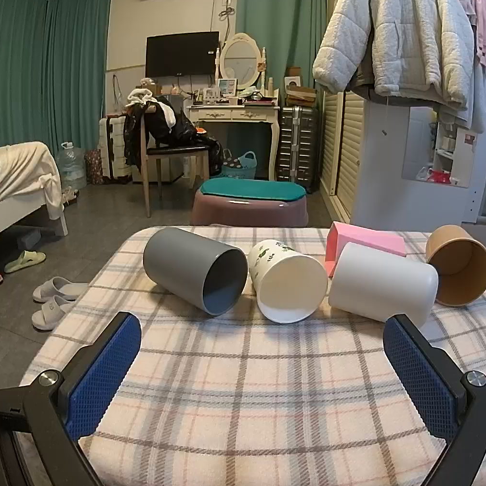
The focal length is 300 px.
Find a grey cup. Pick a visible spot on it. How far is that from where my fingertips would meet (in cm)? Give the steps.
Where the fingertips would meet: pixel (260, 309), depth ≈ 13.1 cm
Grey cup: pixel (195, 270), depth ≈ 26.7 cm
Ahead = object depth - fingertip depth = 26.7 - 13.1 = 13.6 cm
Right of the fingertips ≈ -6.0 cm
Down from the fingertips ≈ 0.1 cm
Total distance = √(ahead² + right² + down²) = √(13.6² + (-6.0)² + 0.1²) = 14.9 cm
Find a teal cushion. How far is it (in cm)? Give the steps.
Position in the image: (253, 189)
Opposite edges: (201, 185), (305, 193)
Apparent span = √((305 - 201)² + (193 - 185)²) = 104 px
Physical span ≈ 31.1 cm
Distance = focal length × physical span / apparent span = 300 × 31.1 / 104 = 89.7 cm
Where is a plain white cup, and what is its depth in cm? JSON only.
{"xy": [383, 282], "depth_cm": 25.6}
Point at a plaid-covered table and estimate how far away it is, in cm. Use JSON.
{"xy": [253, 388], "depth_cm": 21.0}
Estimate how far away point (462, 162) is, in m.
1.231
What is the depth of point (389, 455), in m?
0.146
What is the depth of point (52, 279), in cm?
100.6
